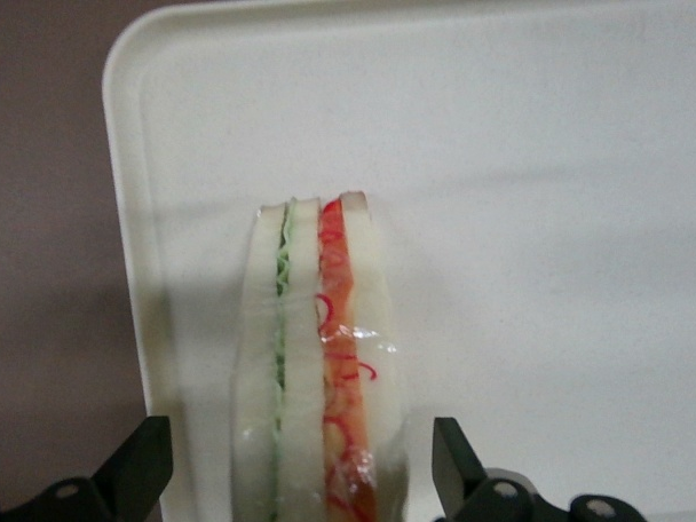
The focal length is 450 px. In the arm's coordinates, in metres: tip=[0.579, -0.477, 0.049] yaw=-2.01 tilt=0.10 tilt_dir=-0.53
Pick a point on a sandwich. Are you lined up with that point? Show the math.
Sandwich: at (318, 378)
Going straight down, the gripper lands at: (305, 422)
Gap right in the image ≈ 0.006 m
Gap up in the image ≈ 0.024 m
Image right, in the arm's axes = (cos(yaw), sin(yaw)) = (cos(-2.01), sin(-2.01)) = (-0.425, -0.905)
Image up, in the arm's axes = (-sin(yaw), cos(yaw)) = (0.905, -0.425)
Move = gap right * image right + gap up * image up = 0.006 * (-0.425, -0.905) + 0.024 * (0.905, -0.425) = (0.019, -0.016) m
New position = tip + move = (0.579, -0.477) + (0.019, -0.016) = (0.598, -0.493) m
Distance to move = sqrt(0.019^2 + (-0.016)^2) = 0.025 m
Lined up (within 0.02 m)? 0.025 >= 0.02, so no
